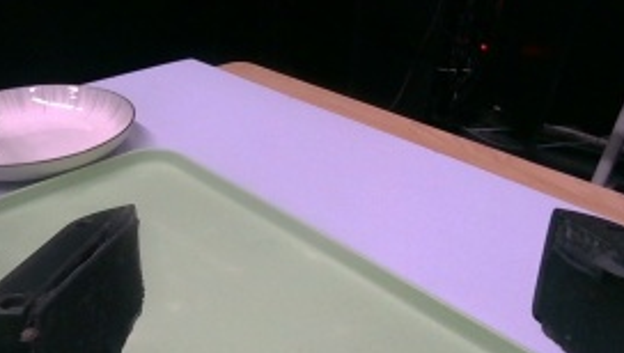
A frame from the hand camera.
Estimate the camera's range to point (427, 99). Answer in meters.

around 1.648 meters

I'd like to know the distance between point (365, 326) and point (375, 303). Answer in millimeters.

around 21 millimeters

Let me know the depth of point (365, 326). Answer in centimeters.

around 28.9 centimeters

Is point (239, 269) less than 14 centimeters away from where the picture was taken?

no

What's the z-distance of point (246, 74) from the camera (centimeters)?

around 72.4 centimeters

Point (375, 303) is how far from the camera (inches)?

around 12.0 inches

